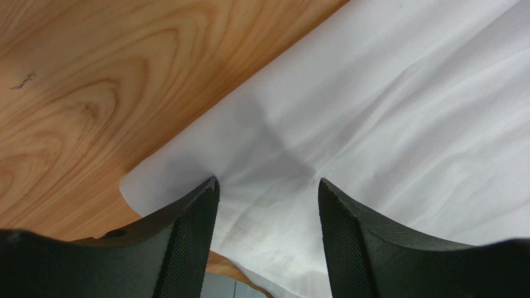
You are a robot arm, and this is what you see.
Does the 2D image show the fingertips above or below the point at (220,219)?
Above
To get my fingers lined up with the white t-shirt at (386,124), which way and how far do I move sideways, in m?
Right 0.06 m
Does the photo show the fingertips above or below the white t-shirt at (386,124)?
Below
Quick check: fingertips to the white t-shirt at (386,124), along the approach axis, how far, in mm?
24 mm
